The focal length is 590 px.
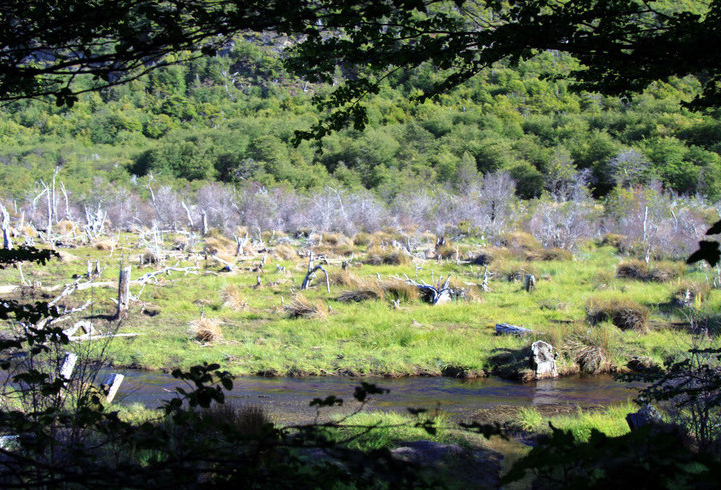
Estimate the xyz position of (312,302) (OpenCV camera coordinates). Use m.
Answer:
(-1.33, 1.59, 16.22)

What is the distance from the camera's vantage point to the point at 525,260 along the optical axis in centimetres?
2521

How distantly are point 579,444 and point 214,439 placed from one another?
5.49 ft

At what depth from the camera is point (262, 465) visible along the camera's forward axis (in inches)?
203

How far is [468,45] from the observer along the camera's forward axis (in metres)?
4.14

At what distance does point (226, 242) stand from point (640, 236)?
2044 centimetres

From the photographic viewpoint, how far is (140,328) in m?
14.6

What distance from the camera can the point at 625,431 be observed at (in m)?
7.39

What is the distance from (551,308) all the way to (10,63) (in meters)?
15.3

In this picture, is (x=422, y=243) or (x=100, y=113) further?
(x=100, y=113)

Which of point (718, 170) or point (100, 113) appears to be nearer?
point (718, 170)

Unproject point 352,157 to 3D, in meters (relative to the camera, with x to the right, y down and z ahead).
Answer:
(-0.89, -9.51, 64.04)

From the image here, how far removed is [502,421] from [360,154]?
5631 centimetres

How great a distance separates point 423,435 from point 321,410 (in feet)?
5.93

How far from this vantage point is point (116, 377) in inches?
315

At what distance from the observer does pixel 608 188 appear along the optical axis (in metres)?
53.4

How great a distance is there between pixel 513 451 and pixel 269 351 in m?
6.88

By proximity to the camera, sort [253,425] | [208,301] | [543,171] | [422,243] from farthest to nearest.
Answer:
[543,171], [422,243], [208,301], [253,425]

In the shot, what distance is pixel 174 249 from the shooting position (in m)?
28.9

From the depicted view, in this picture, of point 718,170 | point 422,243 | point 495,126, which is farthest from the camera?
point 495,126

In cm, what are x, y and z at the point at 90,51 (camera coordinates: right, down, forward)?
(-159, -114, 342)

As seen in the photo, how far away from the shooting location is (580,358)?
39.4 ft

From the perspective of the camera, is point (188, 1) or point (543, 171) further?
point (543, 171)
